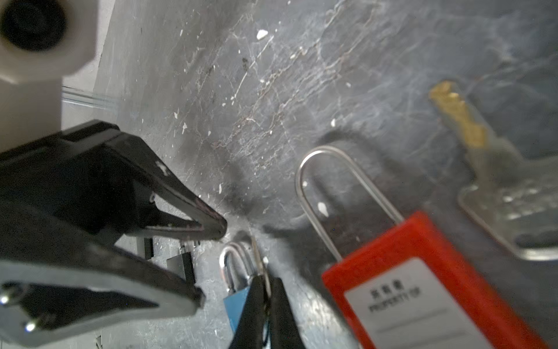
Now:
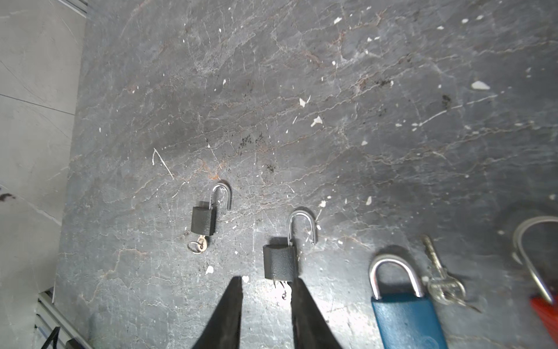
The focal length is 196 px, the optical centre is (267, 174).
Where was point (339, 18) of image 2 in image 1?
[182, 30]
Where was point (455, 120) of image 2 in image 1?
[253, 79]
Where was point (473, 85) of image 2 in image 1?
[258, 37]
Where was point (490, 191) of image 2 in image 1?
[288, 141]
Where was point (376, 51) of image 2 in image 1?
[202, 45]
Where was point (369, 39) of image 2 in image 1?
[197, 36]
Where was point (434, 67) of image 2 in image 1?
[233, 35]
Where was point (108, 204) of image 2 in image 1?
hidden
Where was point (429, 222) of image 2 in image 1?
[257, 196]
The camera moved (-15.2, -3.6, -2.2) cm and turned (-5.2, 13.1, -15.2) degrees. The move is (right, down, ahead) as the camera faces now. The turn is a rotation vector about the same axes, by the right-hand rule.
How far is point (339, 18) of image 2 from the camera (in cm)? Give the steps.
In image 1: (182, 30)
Lens distortion: small, but non-square pixels can throw off triangulation
Depth by eye ~ 18.3 cm
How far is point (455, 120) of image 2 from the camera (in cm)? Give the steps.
In image 1: (253, 79)
Lens distortion: small
Without the rotation = (253, 79) rotated by (5.2, -13.1, 15.2) degrees = (236, 46)
Shift in x = 236 - 455 = -219 px
Pixels from centre = 236 - 267 = -31 px
Depth = (focal length * move right - pixels from centre * move ahead) / shift = (196 * (-15.2) - (-31) * (-2.2)) / (-219) = (-2979.2 - 68.2) / (-219) = -3047.4 / (-219) = 13.9 cm
